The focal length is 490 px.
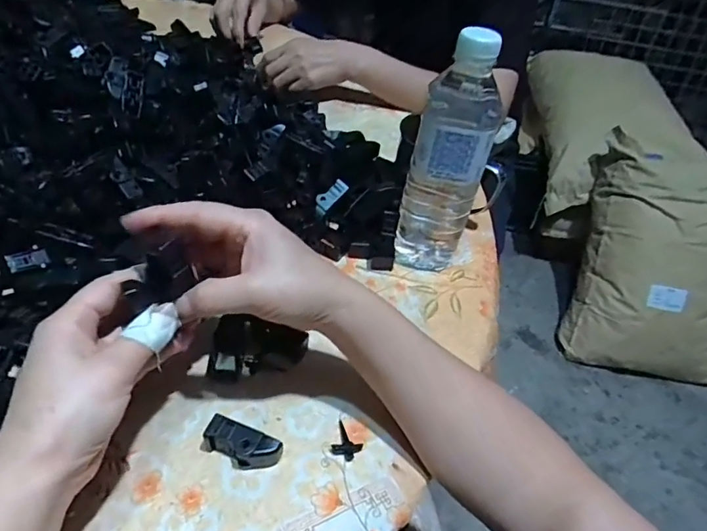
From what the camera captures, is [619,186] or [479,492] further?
[619,186]

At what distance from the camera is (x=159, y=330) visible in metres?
0.28

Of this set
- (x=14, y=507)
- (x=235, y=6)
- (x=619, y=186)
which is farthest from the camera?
(x=619, y=186)

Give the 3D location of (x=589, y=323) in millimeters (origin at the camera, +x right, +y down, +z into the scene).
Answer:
(687, 167, 1429)

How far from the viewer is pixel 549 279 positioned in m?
1.71

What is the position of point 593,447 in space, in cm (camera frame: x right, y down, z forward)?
(63.1, 47.8, 129.3)

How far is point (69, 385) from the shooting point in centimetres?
23.2

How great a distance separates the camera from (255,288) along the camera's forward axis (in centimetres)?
27.5

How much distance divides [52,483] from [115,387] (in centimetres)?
4.7

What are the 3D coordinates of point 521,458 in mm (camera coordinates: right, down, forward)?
(107, 122, 312)

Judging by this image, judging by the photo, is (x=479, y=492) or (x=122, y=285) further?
(x=479, y=492)

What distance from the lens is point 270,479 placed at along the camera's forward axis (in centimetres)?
31.8

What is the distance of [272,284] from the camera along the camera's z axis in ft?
0.91

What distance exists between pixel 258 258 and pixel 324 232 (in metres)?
0.21

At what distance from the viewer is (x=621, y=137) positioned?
1.38 metres

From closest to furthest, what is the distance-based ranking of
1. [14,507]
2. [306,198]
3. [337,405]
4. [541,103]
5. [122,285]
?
1. [14,507]
2. [122,285]
3. [337,405]
4. [306,198]
5. [541,103]

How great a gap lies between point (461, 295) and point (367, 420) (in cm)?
16.1

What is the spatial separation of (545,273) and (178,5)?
1384 millimetres

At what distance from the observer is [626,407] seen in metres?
1.38

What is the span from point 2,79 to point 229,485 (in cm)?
37.6

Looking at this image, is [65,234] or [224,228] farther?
[65,234]

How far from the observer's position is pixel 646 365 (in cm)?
143.9

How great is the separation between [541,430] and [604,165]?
1.36 meters
